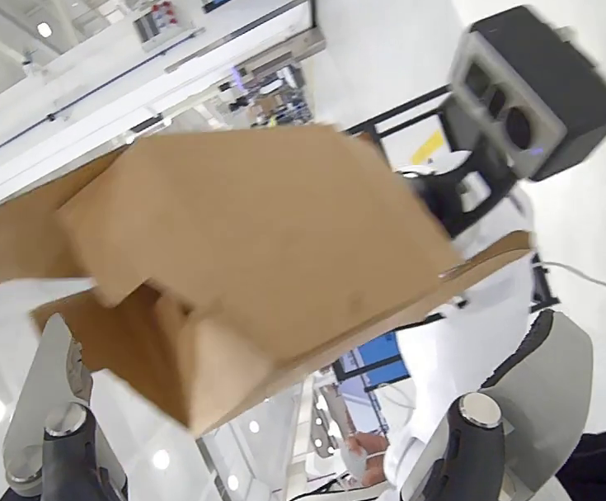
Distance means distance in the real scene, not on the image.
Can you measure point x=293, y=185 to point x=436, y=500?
Close to 9.9 centimetres.

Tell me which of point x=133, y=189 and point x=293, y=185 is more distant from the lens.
Point x=293, y=185 is further.

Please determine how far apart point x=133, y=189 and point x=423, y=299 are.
Roughly 9.7 centimetres.

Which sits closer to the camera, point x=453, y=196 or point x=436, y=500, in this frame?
That would be point x=436, y=500.

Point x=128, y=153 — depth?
Somewhere near 11.6 centimetres.

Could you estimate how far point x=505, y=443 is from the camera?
Somewhere near 8.2 centimetres.

